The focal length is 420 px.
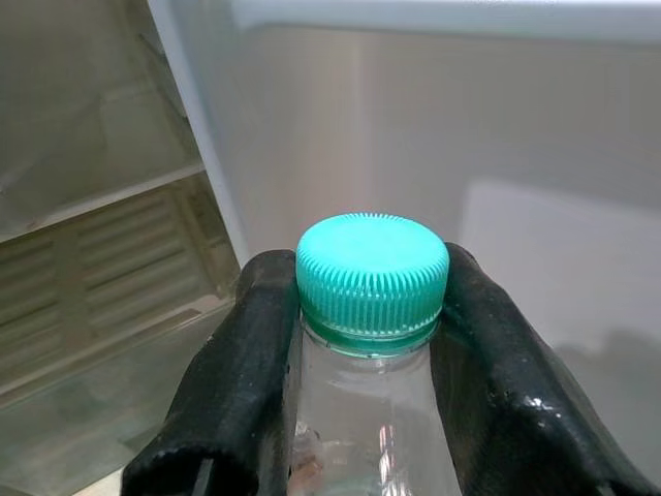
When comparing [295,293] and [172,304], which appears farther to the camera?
[172,304]

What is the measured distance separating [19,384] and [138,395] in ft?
0.45

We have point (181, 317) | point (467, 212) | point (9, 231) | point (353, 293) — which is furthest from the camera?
point (181, 317)

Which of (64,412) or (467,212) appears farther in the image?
(64,412)

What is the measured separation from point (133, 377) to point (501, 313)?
21.43 inches

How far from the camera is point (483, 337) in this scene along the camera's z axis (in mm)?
63

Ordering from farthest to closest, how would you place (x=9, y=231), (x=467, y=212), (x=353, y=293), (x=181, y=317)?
1. (x=181, y=317)
2. (x=9, y=231)
3. (x=467, y=212)
4. (x=353, y=293)

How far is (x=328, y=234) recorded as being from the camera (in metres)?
0.08

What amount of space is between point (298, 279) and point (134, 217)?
1.963ft

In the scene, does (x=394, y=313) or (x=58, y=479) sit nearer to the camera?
(x=394, y=313)

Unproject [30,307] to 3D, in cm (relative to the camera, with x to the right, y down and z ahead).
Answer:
(-36.7, 7.5, 50.7)

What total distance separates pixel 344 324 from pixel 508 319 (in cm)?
2.7

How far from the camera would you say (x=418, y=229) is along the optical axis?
0.08 metres

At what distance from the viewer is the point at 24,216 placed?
12.96 inches

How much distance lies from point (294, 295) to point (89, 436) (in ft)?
2.00

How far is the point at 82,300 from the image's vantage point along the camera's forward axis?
50.6 cm

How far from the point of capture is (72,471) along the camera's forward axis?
567 millimetres

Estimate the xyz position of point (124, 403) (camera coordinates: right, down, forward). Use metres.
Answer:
(-0.265, 0.204, 0.536)

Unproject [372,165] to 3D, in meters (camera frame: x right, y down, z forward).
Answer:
(0.023, -0.041, 0.212)

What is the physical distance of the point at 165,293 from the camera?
0.50 m

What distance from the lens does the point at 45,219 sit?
34.3 cm

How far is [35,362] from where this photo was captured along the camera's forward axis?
456mm

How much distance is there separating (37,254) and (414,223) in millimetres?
638
